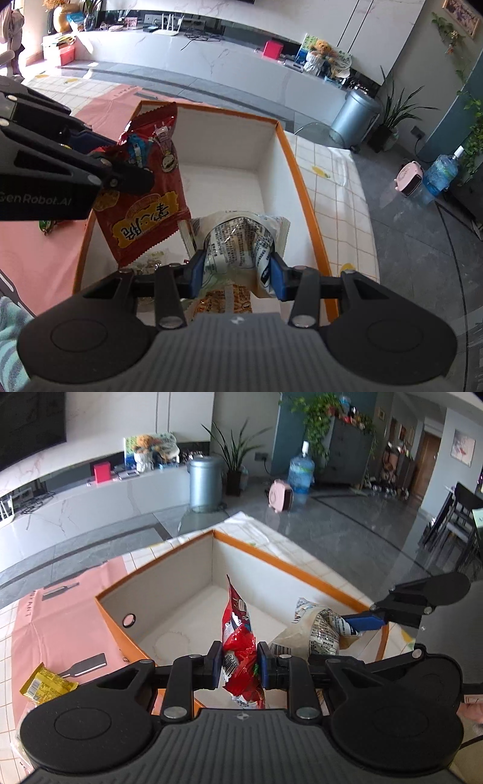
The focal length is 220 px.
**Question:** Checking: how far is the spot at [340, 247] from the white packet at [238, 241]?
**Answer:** about 29.4 cm

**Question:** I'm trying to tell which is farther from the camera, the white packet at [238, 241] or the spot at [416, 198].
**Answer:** the spot at [416, 198]

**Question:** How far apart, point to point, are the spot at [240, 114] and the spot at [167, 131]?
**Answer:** about 19.1 cm

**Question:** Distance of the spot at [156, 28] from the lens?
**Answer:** about 139.4 cm

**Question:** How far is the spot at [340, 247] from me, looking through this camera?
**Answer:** about 36.3 cm

